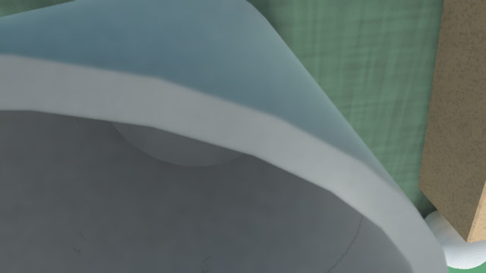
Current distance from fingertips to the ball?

11.0 cm

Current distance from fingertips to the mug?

3.8 cm

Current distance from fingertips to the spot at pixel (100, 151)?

6.8 cm

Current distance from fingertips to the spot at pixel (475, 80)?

10.4 cm

